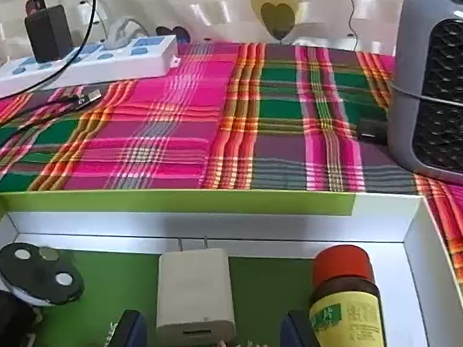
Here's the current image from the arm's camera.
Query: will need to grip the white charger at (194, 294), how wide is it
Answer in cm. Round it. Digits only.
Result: 3
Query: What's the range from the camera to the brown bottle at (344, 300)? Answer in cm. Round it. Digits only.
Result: 13
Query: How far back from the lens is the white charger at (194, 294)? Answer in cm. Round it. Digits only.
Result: 15
